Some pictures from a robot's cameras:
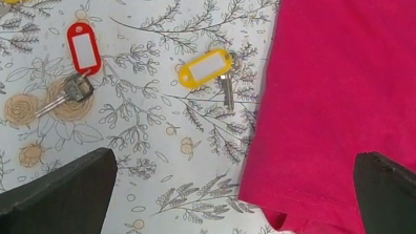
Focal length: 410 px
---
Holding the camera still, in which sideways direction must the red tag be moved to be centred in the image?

right

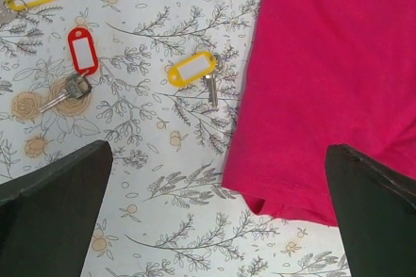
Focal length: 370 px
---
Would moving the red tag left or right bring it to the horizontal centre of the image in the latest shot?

right

